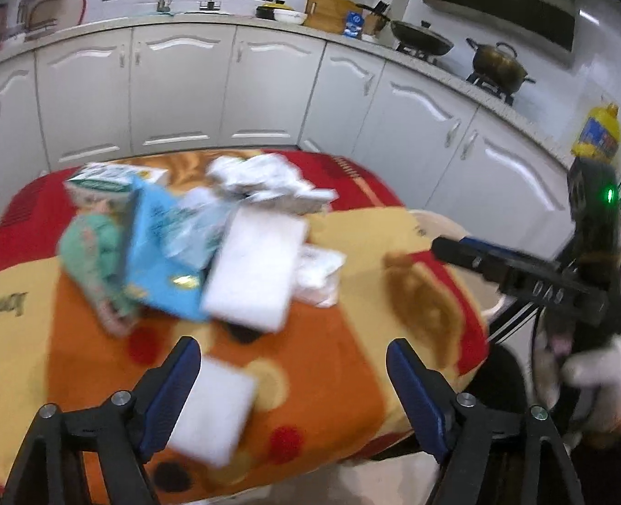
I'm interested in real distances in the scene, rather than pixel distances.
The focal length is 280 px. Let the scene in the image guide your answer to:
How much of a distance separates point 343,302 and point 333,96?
4.188ft

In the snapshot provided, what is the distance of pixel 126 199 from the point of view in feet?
0.770

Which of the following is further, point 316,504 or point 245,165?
point 316,504

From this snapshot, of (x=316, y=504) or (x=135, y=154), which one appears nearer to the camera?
(x=316, y=504)

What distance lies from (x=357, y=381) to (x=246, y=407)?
0.098 metres

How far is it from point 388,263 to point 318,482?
0.588 meters

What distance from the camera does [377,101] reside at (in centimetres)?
101.1

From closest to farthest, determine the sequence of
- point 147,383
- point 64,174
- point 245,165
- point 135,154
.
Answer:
point 147,383 < point 245,165 < point 64,174 < point 135,154

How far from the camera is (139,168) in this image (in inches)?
10.15

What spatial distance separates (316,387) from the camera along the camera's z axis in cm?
18.8

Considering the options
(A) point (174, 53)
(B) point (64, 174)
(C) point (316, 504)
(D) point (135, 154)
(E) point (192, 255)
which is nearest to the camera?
(E) point (192, 255)

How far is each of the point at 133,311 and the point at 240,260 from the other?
86 mm

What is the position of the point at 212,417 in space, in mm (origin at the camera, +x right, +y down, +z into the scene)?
(-51, 87, 124)

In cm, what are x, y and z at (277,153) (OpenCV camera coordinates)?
(-5.0, -15.8, 42.8)

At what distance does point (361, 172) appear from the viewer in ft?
1.512

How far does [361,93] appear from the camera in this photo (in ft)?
3.527

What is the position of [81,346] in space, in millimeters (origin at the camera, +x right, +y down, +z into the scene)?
(-172, 68, 152)

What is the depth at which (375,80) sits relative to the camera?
990 millimetres

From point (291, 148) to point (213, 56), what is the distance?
0.728 meters

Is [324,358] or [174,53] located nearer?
[324,358]

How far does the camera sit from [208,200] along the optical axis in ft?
0.674

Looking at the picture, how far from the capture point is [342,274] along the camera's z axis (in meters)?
0.277

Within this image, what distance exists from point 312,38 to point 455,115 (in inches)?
33.74
